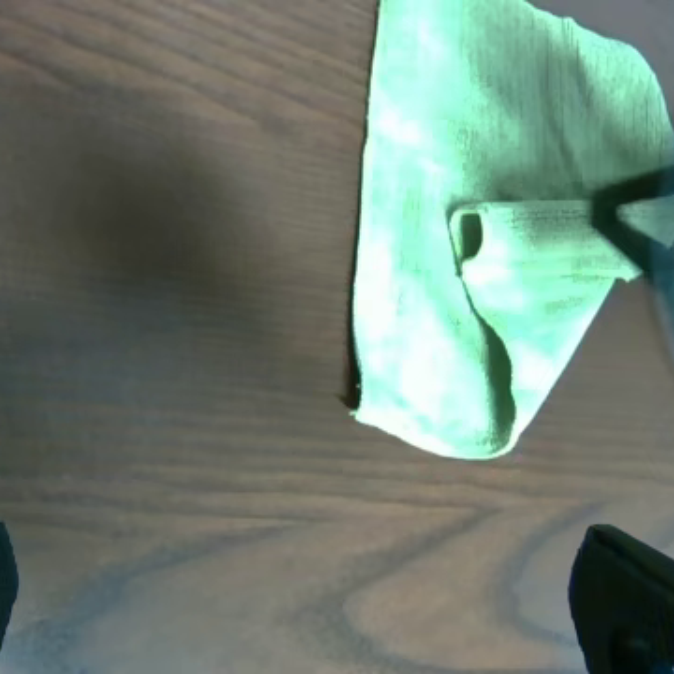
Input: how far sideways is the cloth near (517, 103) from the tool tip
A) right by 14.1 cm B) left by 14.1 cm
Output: A
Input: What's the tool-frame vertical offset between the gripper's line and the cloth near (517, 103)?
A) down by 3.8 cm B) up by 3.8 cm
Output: B
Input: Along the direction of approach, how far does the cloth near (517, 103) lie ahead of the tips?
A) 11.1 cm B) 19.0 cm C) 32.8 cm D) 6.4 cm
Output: C
